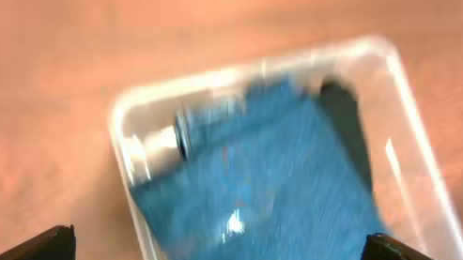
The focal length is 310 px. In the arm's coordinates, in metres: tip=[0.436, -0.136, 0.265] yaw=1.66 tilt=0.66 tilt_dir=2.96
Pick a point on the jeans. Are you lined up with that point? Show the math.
Jeans: at (261, 216)
Where the gripper would land if lowered vertically: (182, 211)
Offset right in the picture ≈ 0.059 m
Offset up in the picture ≈ -0.003 m
Picture right, in the arm's axes = (cos(yaw), sin(yaw)) = (cos(1.66), sin(1.66)) = (-0.089, 0.996)
Picture up, in the arm's axes = (-sin(yaw), cos(yaw)) = (-0.996, -0.089)
Move = offset right × picture right + offset up × picture up = 0.059 × (-0.089, 0.996) + (-0.003) × (-0.996, -0.089) = (-0.002, 0.059) m
Goal = tip + move = (0.436, -0.136) + (-0.002, 0.059) = (0.434, -0.077) m
Length of the move = √((-0.002)² + 0.059²) = 0.059 m
Lined up (within 0.02 m)? 0.059 ≥ 0.02, so no
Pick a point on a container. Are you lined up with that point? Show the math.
Container: at (362, 60)
Where the gripper would land if lowered vertically: (182, 211)
Offset right in the picture ≈ 0.186 m
Offset up in the picture ≈ 0.152 m
Picture right, in the arm's axes = (cos(yaw), sin(yaw)) = (cos(1.66), sin(1.66)) = (-0.089, 0.996)
Picture up, in the arm's axes = (-sin(yaw), cos(yaw)) = (-0.996, -0.089)
Move = offset right × picture right + offset up × picture up = 0.186 × (-0.089, 0.996) + 0.152 × (-0.996, -0.089) = (-0.168, 0.172) m
Goal = tip + move = (0.436, -0.136) + (-0.168, 0.172) = (0.268, 0.036) m
Length of the move = √((-0.168)² + 0.172²) = 0.240 m
Lined up (within 0.02 m)? 0.240 ≥ 0.02, so no
